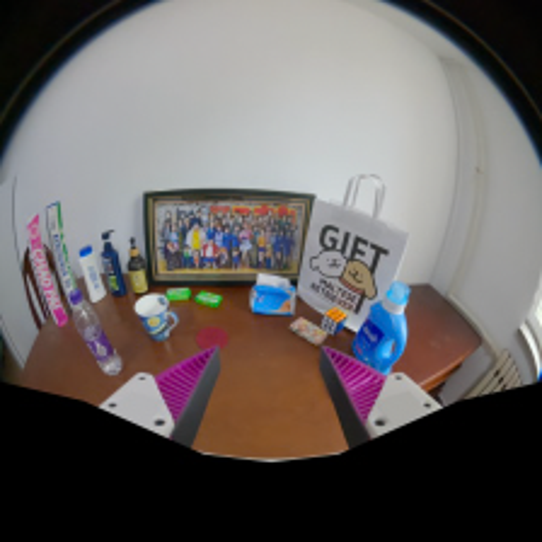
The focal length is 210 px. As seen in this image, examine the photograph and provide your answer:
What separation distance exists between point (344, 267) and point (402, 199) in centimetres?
60.3

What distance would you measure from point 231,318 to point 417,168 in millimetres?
1099

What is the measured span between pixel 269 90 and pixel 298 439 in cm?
101.2

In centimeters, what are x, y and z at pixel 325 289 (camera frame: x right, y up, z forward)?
(16.6, -6.0, 64.6)

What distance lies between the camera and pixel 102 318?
1.646ft

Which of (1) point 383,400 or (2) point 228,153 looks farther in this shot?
(2) point 228,153

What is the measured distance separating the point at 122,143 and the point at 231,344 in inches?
31.58

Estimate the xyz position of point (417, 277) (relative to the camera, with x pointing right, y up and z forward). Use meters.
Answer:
(0.893, -0.045, 1.077)

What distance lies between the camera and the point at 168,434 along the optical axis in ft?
0.17

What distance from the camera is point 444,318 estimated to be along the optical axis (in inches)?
27.33

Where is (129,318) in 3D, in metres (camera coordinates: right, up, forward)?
(-0.446, -0.151, 0.536)

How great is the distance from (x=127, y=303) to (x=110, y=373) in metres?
0.30

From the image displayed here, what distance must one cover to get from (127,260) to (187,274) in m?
0.30

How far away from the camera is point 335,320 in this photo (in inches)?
22.36

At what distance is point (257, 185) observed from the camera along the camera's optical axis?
0.72 metres

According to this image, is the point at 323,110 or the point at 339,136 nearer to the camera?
the point at 323,110

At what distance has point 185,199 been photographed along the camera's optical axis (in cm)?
64.4

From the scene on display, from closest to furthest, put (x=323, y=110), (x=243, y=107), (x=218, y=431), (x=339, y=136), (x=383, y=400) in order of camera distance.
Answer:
(x=383, y=400)
(x=218, y=431)
(x=243, y=107)
(x=323, y=110)
(x=339, y=136)

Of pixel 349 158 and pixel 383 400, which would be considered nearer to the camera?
pixel 383 400

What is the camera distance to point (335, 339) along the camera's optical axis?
57.6cm

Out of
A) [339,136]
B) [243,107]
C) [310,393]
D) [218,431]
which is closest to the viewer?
[218,431]

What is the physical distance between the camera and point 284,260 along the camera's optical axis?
789mm

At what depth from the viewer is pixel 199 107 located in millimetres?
538
